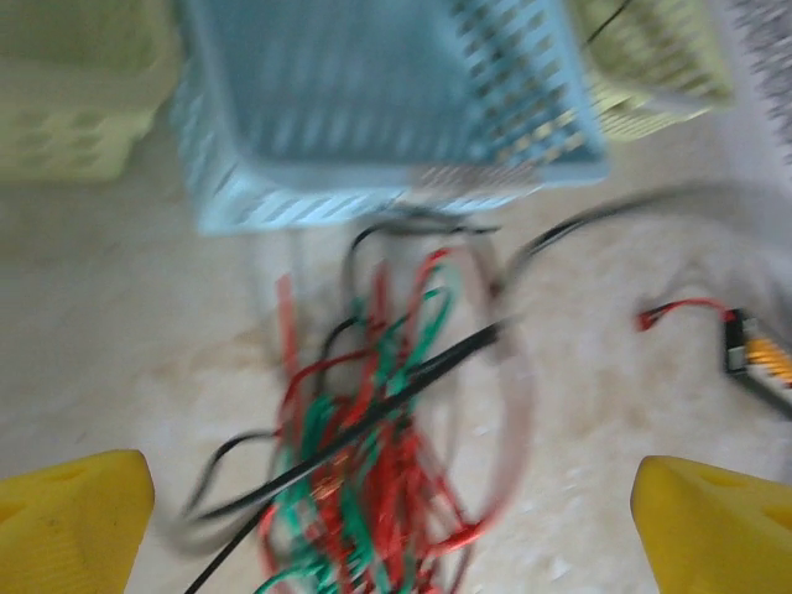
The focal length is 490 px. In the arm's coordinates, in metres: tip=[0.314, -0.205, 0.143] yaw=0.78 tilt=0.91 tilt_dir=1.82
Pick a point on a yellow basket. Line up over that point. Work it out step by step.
Yellow basket: pixel (72, 83)
Where the gripper would land: (215, 462)
Offset right in the picture: about -0.068 m
Offset up in the picture: about 0.095 m
Picture right, in the arm's axes = (cos(yaw), sin(yaw)) = (cos(0.78), sin(0.78)) = (0.711, 0.703)
Picture up, in the arm's axes = (-sin(yaw), cos(yaw)) = (-0.703, 0.711)
Move = offset right * picture right + offset up * picture up = -0.068 * (0.711, 0.703) + 0.095 * (-0.703, 0.711) = (-0.115, 0.020) m
New position = tip + move = (0.314, -0.205) + (-0.115, 0.020) = (0.199, -0.185) m
Distance to move = sqrt((-0.115)^2 + 0.020^2) = 0.117 m
Lined up before moving (within 0.02 m)? 0.117 >= 0.02, so no
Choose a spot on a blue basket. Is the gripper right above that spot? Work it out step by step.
Blue basket: pixel (319, 110)
Where the gripper would land: (215, 462)
Offset right in the picture: about 0.035 m
Offset up in the picture: about 0.182 m
Picture right, in the arm's axes = (cos(yaw), sin(yaw)) = (cos(0.78), sin(0.78)) = (0.711, 0.703)
Picture up, in the arm's axes = (-sin(yaw), cos(yaw)) = (-0.703, 0.711)
Move = offset right * picture right + offset up * picture up = 0.035 * (0.711, 0.703) + 0.182 * (-0.703, 0.711) = (-0.103, 0.154) m
New position = tip + move = (0.314, -0.205) + (-0.103, 0.154) = (0.211, -0.051) m
Distance to move = sqrt((-0.103)^2 + 0.154^2) = 0.185 m
Lined up (within 0.02 m)? 0.185 >= 0.02, so no
